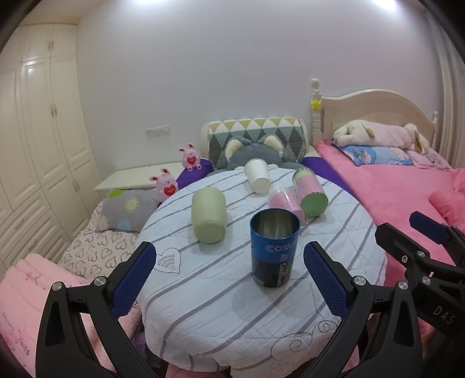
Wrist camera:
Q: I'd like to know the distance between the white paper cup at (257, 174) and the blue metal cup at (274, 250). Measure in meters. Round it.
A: 0.29 m.
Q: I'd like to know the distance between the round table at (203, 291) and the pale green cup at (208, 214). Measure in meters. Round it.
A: 0.14 m.
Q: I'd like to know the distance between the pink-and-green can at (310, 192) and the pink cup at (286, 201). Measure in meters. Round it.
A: 0.06 m.
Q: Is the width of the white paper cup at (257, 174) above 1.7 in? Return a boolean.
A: True
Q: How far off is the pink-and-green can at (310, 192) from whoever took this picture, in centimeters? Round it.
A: 35 cm.
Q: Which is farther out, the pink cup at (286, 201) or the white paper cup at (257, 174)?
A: The white paper cup.
